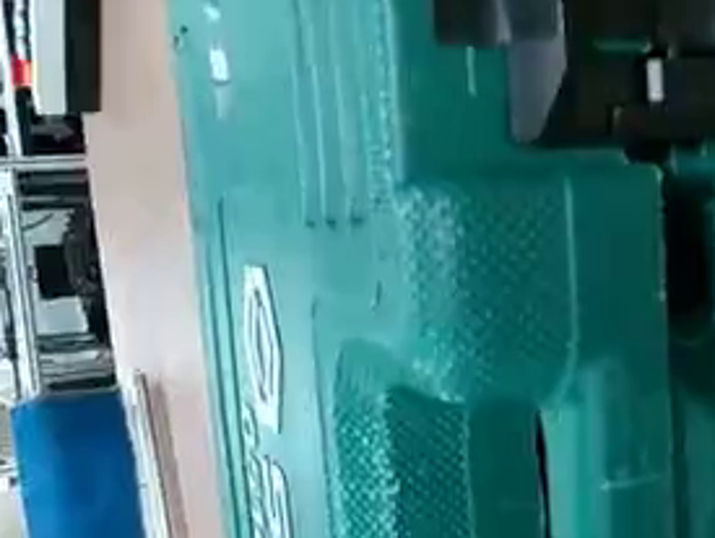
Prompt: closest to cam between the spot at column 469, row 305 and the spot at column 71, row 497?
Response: The spot at column 469, row 305

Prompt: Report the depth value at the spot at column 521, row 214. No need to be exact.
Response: 14 centimeters

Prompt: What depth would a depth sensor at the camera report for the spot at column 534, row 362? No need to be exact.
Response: 14 centimeters

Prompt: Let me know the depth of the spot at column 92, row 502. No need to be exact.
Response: 110 centimeters

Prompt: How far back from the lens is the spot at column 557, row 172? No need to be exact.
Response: 14 centimeters

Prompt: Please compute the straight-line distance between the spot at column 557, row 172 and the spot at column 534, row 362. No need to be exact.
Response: 3 centimeters

